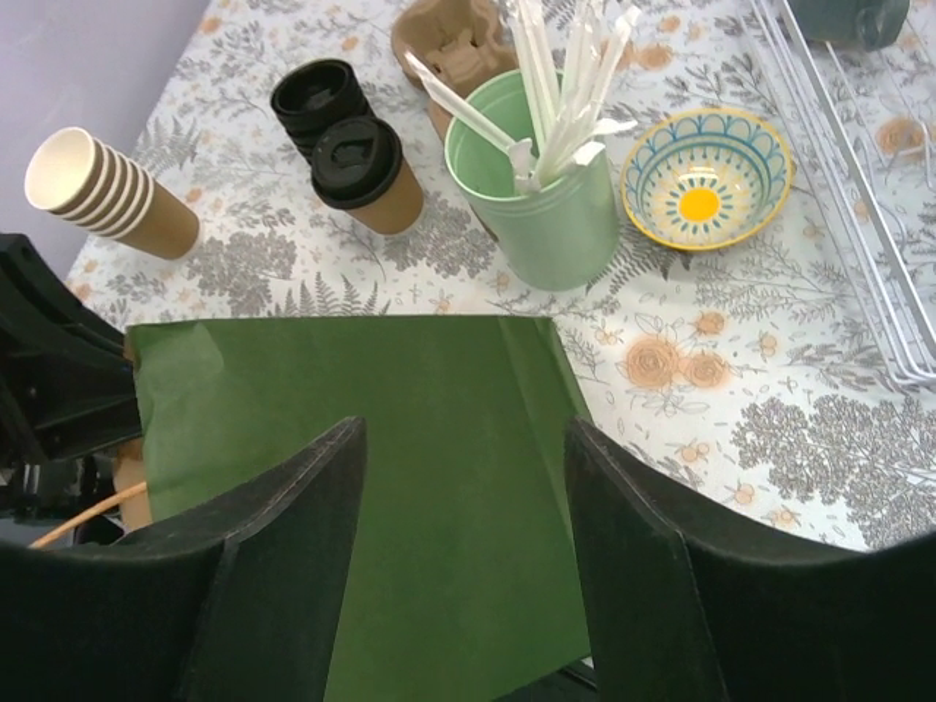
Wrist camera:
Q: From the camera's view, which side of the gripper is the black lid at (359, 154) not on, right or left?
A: right
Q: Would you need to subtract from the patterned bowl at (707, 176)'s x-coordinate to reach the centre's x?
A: yes
